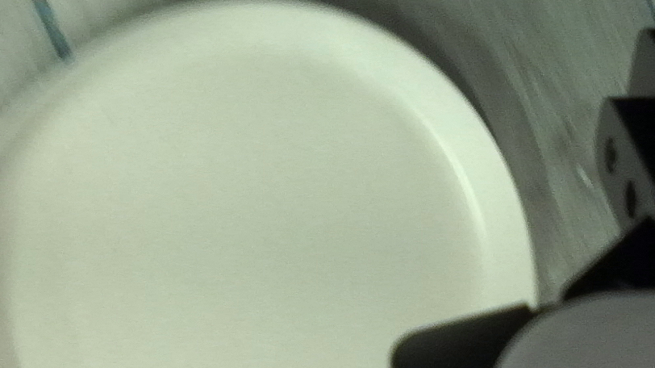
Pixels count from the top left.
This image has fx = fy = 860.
The depth of the surface at 13,353 is 0.318 m.
In camera coordinates, the surface at 160,168 has a depth of 0.343 m.
The surface at 440,338 is at a depth of 0.110 m.
